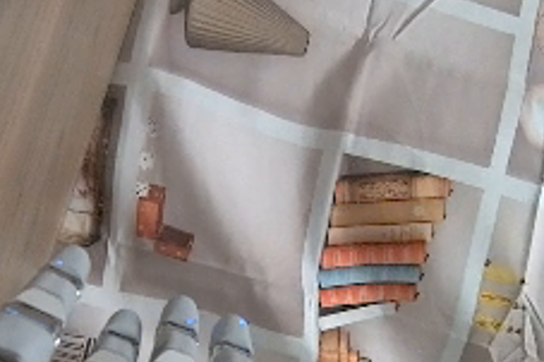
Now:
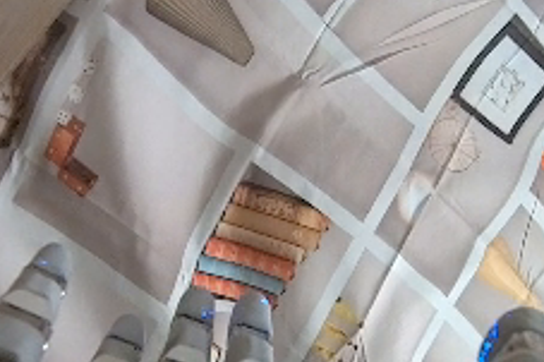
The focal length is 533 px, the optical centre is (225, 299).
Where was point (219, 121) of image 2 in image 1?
[296, 124]
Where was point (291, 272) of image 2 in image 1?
[423, 252]
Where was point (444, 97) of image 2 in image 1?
out of view
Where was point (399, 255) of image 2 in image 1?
[542, 187]
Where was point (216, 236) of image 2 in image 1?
[330, 245]
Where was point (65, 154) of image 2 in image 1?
[156, 225]
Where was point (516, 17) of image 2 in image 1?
out of view
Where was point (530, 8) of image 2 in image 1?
out of view
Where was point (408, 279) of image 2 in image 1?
out of view
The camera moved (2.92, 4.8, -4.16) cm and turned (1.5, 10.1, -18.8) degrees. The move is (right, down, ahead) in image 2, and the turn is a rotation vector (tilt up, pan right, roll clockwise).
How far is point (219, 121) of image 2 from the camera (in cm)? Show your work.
Match in image 1: (296, 124)
Lens distortion: small, but non-square pixels can throw off triangulation
Depth ≈ 57.1 cm
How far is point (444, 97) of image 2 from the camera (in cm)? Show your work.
Match in image 1: out of view, so can't triangulate
Depth ≈ 62.4 cm
